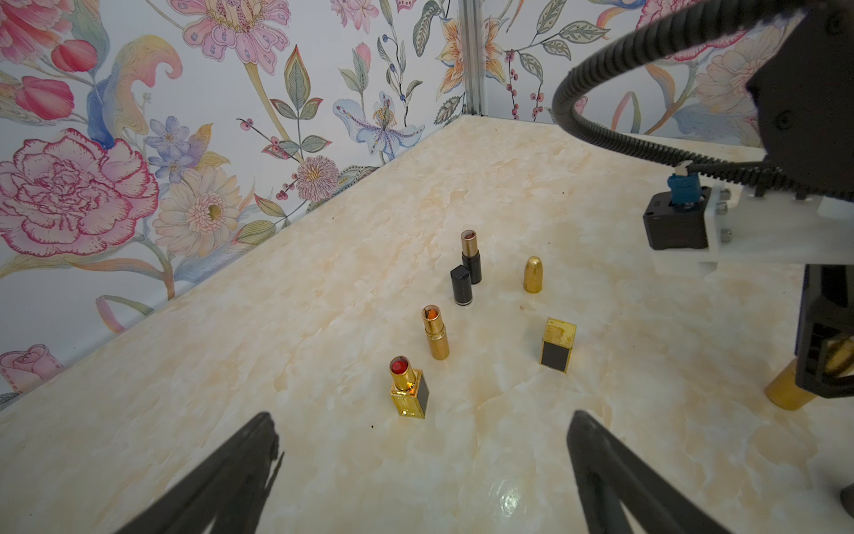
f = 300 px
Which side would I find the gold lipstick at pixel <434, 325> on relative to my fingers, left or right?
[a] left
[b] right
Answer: b
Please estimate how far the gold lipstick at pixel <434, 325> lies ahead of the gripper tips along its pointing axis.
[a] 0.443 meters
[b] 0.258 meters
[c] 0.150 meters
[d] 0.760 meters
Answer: c
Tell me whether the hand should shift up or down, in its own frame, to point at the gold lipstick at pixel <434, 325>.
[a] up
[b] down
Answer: b
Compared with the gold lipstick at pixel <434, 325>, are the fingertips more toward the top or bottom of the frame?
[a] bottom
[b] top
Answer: a
